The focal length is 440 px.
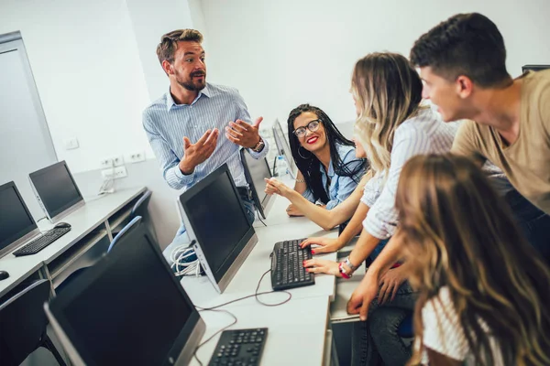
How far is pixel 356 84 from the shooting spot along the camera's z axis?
1.55 meters

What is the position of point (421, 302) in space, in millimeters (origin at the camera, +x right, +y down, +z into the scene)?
(326, 267, 980)

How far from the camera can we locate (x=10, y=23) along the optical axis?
380 cm

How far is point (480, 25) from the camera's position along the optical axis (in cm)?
120

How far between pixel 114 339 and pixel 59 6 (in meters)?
3.67

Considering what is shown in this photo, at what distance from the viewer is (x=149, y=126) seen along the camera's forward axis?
2.43 m

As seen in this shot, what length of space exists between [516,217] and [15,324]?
2053mm

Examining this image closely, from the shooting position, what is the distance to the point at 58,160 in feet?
13.4

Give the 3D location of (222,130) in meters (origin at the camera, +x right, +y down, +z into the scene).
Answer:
(-0.30, -0.30, 2.46)

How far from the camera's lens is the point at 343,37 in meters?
3.58

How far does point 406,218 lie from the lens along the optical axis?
3.17 feet

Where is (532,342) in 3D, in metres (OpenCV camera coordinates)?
(0.52, 0.33, 0.89)

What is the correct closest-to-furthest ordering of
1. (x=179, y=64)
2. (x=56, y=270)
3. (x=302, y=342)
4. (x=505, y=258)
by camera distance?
(x=505, y=258) < (x=302, y=342) < (x=179, y=64) < (x=56, y=270)

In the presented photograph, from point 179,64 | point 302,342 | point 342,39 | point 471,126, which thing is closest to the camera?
point 302,342

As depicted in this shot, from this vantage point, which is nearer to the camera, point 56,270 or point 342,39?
point 56,270

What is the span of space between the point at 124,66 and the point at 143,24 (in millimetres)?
494

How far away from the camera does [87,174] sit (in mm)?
4031

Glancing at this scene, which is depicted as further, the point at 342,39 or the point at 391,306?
the point at 342,39

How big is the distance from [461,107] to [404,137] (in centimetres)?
20

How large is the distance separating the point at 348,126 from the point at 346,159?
1.64m

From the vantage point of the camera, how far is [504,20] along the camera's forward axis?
333cm

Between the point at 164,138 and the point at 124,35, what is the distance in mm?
1770

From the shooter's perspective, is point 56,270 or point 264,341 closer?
point 264,341
